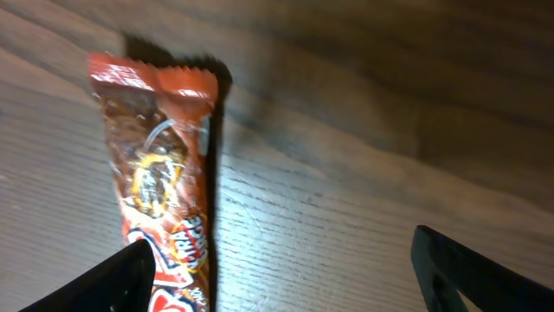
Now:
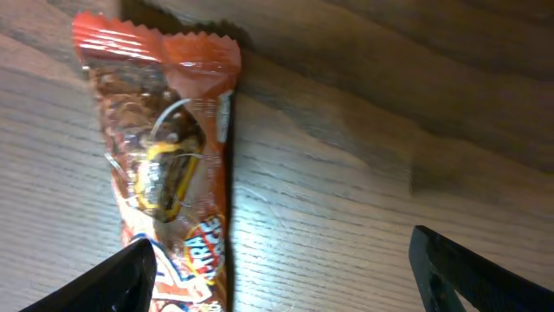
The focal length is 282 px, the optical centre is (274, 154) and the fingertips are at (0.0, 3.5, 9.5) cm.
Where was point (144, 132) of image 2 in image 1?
[138, 145]
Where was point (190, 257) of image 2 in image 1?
[175, 248]
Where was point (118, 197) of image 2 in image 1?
[118, 196]
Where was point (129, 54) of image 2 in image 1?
[129, 84]
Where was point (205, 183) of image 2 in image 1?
[188, 187]
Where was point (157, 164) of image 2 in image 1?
[149, 171]
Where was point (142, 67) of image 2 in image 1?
[138, 94]
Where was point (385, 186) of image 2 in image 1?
[342, 194]
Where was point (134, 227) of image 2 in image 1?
[131, 222]
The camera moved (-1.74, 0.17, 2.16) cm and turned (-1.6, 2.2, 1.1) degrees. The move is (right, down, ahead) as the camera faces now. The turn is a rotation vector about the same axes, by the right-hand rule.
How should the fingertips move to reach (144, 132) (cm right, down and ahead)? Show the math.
Match in image 1: (138, 145)
Lens distortion: small
Without the rotation = (138, 145) rotated by (1.6, -2.2, -1.1) degrees = (124, 140)
Parallax in x = 124 − 144 = -20 px
Pixels from centre = 124 − 274 = -150 px
Depth = (focal length × move right − pixels from centre × move ahead) ÷ parallax = (282 × (-1.74) − (-150) × 2.16) ÷ (-20) = (-490.68 − (-324)) ÷ (-20) = -166.68 ÷ (-20) = 8.3 cm
Right of the camera = (x − centre x) × depth ÷ focal length = (144 − 274) × 8.3 ÷ 282 = -3.8 cm
Down from the camera = (y − centre y) × depth ÷ focal length = (132 − 154) × 8.3 ÷ 282 = -0.6 cm
Offset = (right, down, depth) − fingertips = (-3.8, -0.6, 8.3) − (0.0, 3.5, 9.5) = (-3.8, -4.1, -1.2) cm
If I closed now, would that point be between the fingertips? no
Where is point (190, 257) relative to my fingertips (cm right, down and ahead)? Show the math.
Match in image 1: (175, 248)
Lens distortion: small
Without the rotation = (175, 248) rotated by (1.6, -2.2, -1.1) degrees = (165, 243)
Parallax in x = 165 − 190 = -25 px
Pixels from centre = 165 − 274 = -109 px
Depth = (focal length × move right − pixels from centre × move ahead) ÷ parallax = (282 × (-1.74) − (-109) × 2.16) ÷ (-25) = (-490.68 − (-235.44)) ÷ (-25) = -255.24 ÷ (-25) = 10.2 cm
Right of the camera = (x − centre x) × depth ÷ focal length = (190 − 274) × 10.2 ÷ 282 = -3.0 cm
Down from the camera = (y − centre y) × depth ÷ focal length = (257 − 154) × 10.2 ÷ 282 = 3.7 cm
Offset = (right, down, depth) − fingertips = (-3.0, 3.7, 10.2) − (0.0, 3.5, 9.5) = (-3.0, 0.2, 0.7) cm
If I closed now, would that point be between the fingertips? maybe
